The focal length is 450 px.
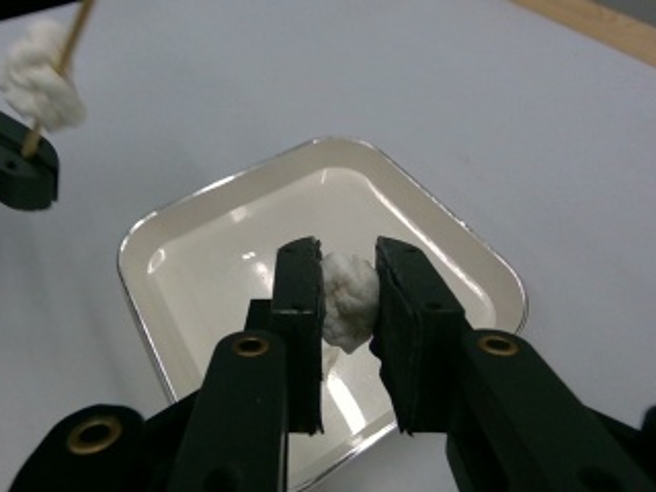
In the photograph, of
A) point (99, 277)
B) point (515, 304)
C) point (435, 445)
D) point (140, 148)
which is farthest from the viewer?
point (140, 148)

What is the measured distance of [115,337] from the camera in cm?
20.1

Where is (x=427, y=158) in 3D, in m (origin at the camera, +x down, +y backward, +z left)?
(-0.052, -0.271, -0.059)

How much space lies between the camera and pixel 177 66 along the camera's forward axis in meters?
0.343

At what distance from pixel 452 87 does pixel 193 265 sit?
21.8 cm

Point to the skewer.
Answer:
[76, 31]

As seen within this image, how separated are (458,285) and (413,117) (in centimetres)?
13.3

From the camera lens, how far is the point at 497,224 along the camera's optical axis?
0.238 metres

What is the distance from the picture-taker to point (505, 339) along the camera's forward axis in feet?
0.240

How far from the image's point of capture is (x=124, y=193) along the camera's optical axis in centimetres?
25.9

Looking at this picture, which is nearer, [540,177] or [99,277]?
[99,277]

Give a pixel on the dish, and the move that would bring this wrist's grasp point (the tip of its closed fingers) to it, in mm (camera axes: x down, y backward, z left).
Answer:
(212,220), offset (-23, -129, 67)

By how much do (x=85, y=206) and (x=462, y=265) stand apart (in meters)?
0.212

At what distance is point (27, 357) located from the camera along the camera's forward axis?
0.195 meters

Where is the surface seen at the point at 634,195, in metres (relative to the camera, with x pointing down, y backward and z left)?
(-0.027, -0.249, -0.166)

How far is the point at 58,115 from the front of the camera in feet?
0.456

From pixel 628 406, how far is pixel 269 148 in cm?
22.4

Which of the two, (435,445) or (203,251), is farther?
(203,251)

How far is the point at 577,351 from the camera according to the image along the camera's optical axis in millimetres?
194
